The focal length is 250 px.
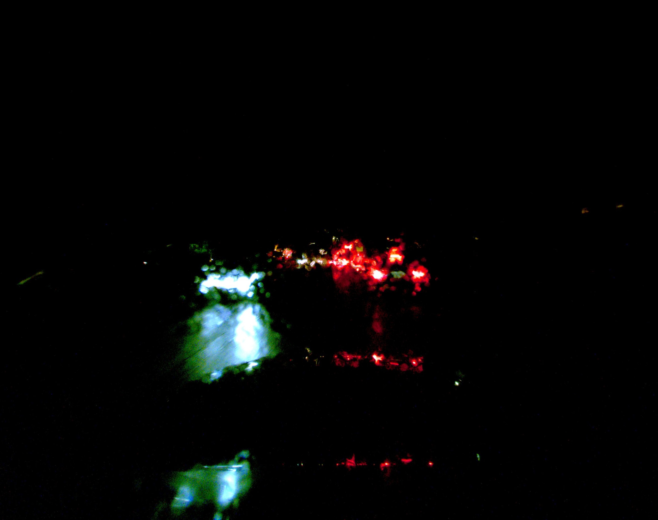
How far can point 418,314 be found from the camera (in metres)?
6.69

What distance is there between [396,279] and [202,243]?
50.5m

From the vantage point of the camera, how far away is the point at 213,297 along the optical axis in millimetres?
10218

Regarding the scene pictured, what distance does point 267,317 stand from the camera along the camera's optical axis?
675 centimetres

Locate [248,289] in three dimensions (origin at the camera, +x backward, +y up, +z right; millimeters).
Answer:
(-10674, -1321, -3676)

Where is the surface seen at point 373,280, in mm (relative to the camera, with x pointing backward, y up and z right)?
(-9562, -851, 1552)

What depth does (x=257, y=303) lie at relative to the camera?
874 cm

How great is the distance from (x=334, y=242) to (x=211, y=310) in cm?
5718

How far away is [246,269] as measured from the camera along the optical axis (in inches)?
509

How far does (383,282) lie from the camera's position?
9260mm

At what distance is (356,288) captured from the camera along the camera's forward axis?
1270 cm

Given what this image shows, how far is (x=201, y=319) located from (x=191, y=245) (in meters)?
49.7

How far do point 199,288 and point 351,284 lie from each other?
8554 mm

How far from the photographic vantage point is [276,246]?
193 ft

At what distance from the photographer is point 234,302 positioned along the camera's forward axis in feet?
34.1

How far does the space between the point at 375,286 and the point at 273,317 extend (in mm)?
4180

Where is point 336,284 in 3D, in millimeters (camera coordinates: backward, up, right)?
(-14594, -1526, 201)
